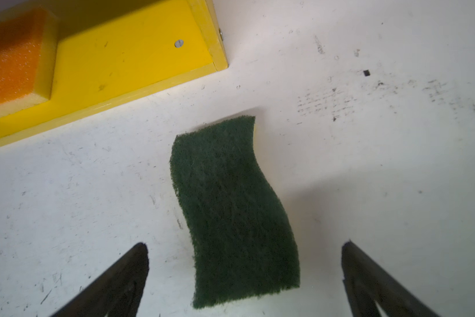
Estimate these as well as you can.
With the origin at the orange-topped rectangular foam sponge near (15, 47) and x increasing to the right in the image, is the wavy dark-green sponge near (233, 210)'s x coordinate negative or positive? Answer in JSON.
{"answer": "positive"}
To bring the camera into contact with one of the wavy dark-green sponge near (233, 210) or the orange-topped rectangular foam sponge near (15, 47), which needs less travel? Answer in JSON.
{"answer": "the wavy dark-green sponge"}
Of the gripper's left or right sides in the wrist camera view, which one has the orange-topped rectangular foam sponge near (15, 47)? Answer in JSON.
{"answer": "left"}
